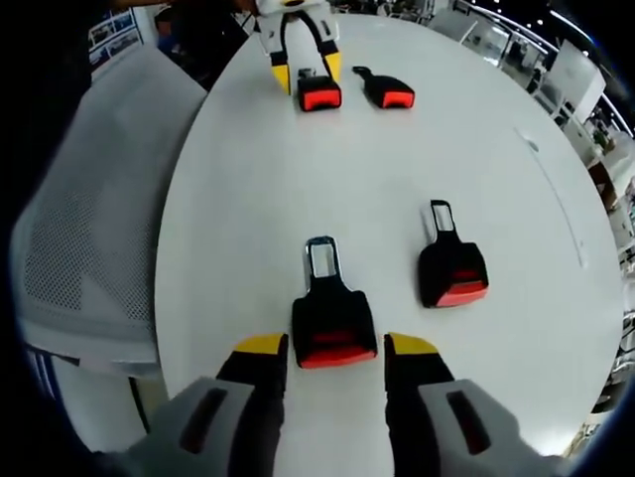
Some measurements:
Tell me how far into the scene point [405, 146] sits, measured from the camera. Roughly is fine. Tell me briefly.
Depth: 20 cm.
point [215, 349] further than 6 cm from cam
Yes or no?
yes
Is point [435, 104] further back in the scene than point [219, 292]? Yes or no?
yes
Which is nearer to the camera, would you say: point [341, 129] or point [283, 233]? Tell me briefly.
Point [283, 233] is nearer.
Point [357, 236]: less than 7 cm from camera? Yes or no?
no
